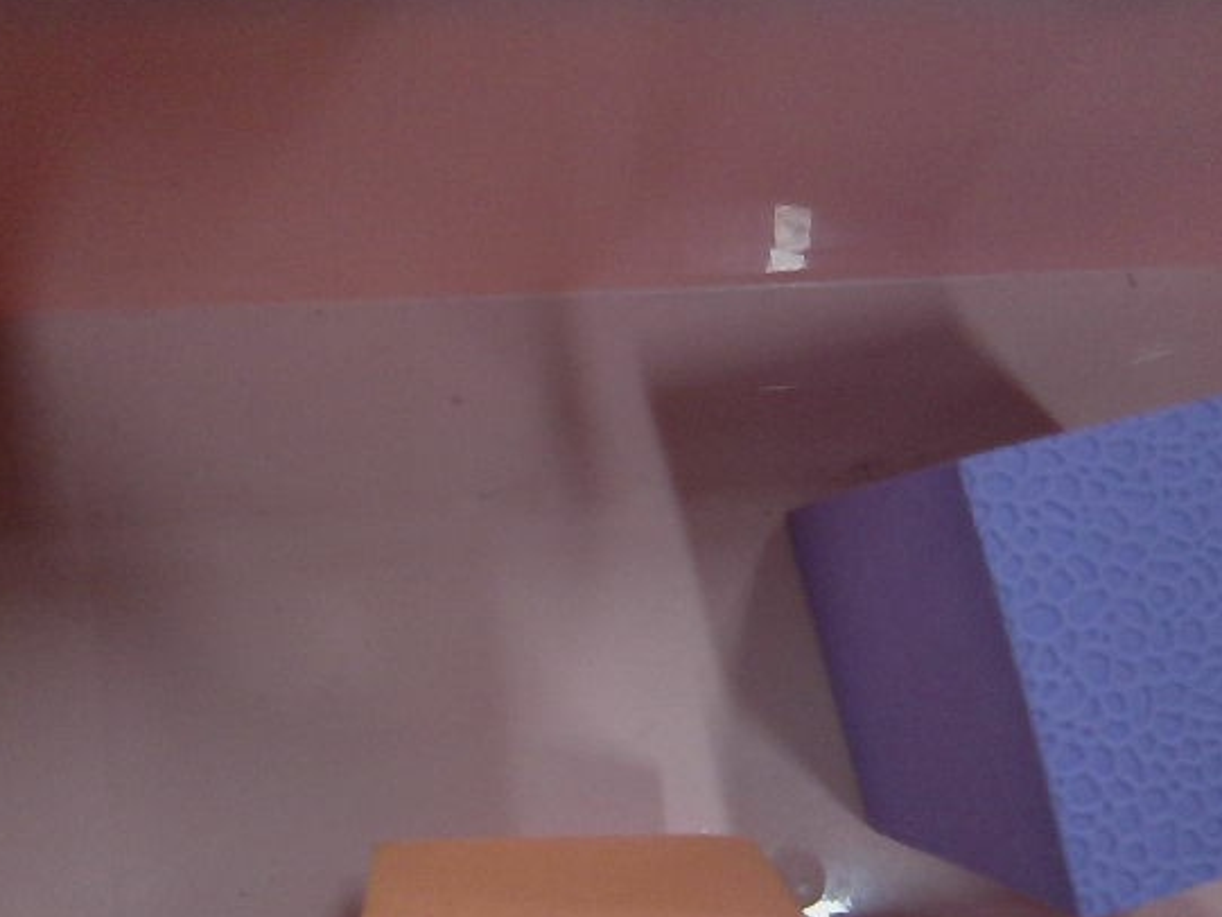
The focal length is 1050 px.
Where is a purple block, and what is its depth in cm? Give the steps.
Position in the image: (1019, 604)
Edge pixels: (1005, 450), (1113, 914)
Size in the image = √((1113 − 1005)² + (914 − 450)²) = 476 px
Real size ≈ 6.0 cm
Distance from the camera = focal length × real size ÷ size in the image = 1050 × 6.0 ÷ 476 = 13.2 cm
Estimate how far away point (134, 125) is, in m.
0.129
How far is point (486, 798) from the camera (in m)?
0.186
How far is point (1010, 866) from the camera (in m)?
0.145
